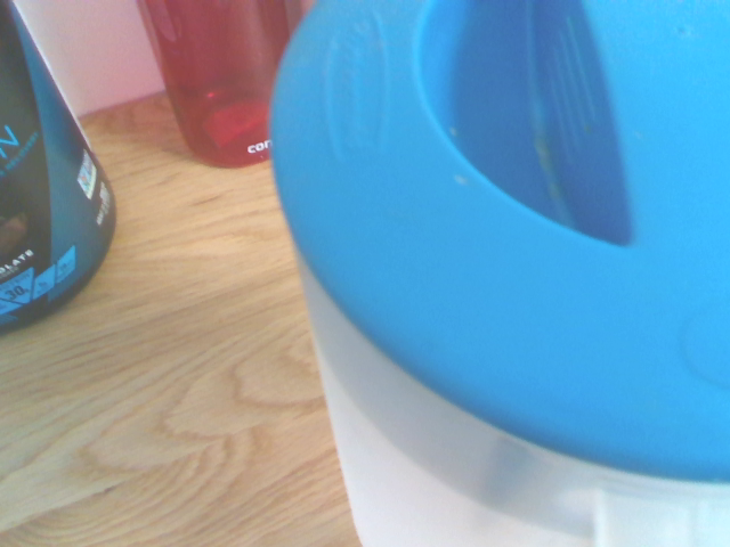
How far back from the lens is pixel (201,213)? Measure in mm. No need to be exact. Leave out the unit.
=> 396
Camera-to-pixel (191,491) range? Measure in mm. No need to be exact. Leave out the unit.
=> 311
i need the depth for pixel (169,475)
Measure in mm. No need to be exact. Leave out the unit.
=> 315
